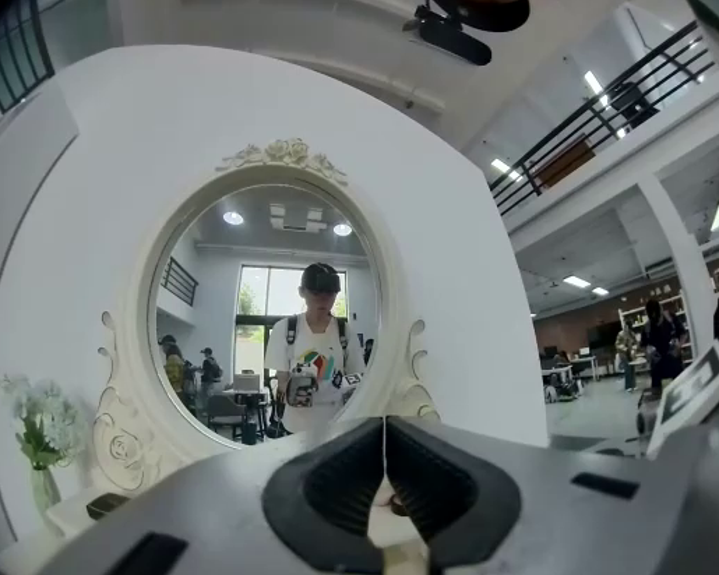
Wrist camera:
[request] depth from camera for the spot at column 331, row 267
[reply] 45.5 centimeters.
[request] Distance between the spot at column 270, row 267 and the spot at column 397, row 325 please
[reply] 28.5 centimeters.
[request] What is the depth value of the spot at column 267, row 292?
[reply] 40.5 centimeters.
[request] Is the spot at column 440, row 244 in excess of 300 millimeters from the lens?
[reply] Yep.
